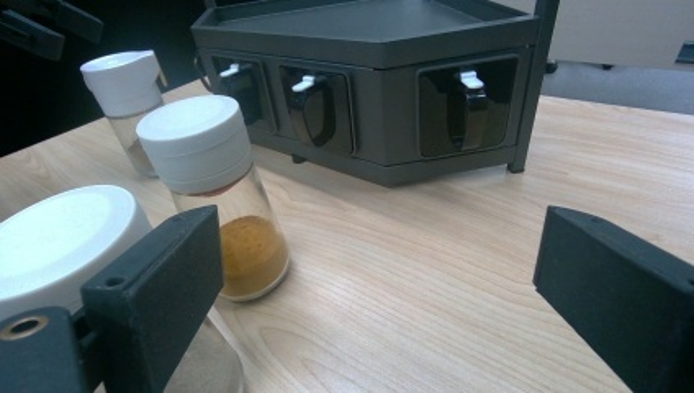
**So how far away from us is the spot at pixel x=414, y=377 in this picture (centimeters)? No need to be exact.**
20 cm

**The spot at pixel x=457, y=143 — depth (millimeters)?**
299 mm

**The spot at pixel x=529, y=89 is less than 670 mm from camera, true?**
yes

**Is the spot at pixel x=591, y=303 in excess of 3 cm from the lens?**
yes

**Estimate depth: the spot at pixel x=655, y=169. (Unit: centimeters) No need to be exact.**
31 cm

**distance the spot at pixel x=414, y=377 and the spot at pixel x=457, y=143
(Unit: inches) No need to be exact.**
7 in

